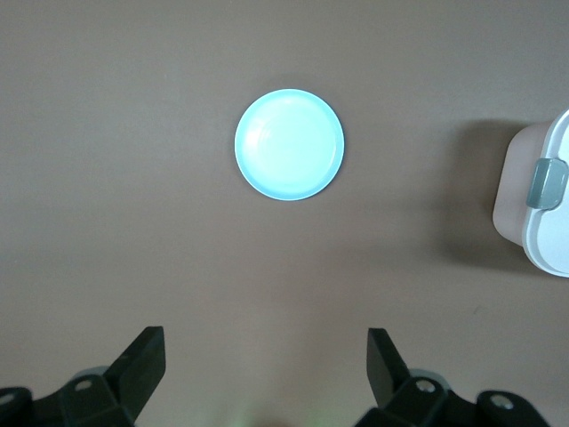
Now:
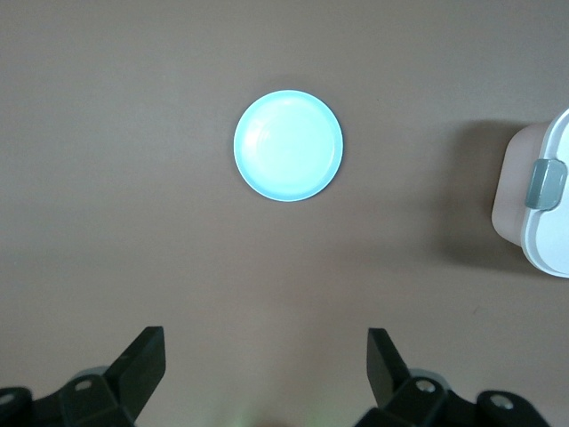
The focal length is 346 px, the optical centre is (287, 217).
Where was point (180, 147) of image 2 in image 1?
[181, 145]
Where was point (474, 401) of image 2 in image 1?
on the gripper
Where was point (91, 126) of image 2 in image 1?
[92, 125]
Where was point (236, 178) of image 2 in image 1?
[236, 177]
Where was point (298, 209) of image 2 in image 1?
[299, 208]
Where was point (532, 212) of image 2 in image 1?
[533, 211]
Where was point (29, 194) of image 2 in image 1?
[30, 192]
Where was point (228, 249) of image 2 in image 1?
[229, 248]
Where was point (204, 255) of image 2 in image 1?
[204, 254]
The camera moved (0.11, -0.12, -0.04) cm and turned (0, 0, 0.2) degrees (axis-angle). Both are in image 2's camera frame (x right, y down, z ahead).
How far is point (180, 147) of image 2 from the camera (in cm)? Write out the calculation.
In image 1: (181, 145)
Lens distortion: small
Without the rotation = (181, 145) rotated by (0, 0, -0.2) degrees = (181, 145)
Parallax in y = 145 - 147 = -2 px, too small to triangulate
Estimated depth ~ 61.1 cm
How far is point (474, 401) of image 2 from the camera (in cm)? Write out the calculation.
In image 1: it moves with the camera, so can't triangulate
Estimated depth ~ 64.3 cm
